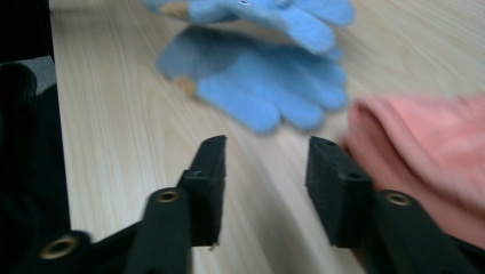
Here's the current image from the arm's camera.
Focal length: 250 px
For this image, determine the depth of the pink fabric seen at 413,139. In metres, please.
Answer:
That's 0.10 metres.
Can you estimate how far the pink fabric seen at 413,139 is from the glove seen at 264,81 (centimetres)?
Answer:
About 10 centimetres.
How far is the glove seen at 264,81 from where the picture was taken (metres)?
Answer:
That's 0.18 metres.
